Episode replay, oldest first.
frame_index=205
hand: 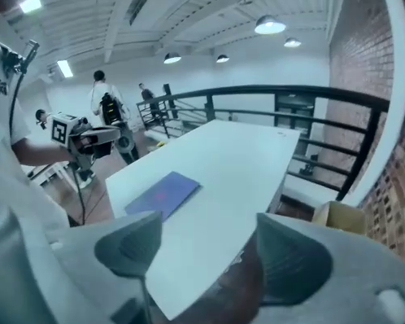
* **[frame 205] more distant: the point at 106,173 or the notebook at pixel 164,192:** point at 106,173
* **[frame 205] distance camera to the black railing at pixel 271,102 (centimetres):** 492
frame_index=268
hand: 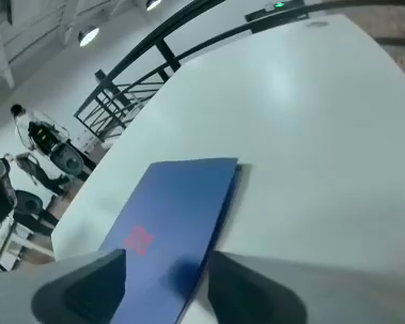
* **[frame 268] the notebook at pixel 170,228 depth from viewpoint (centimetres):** 14
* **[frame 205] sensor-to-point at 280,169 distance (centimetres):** 35
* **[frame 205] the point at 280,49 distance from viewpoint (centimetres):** 322
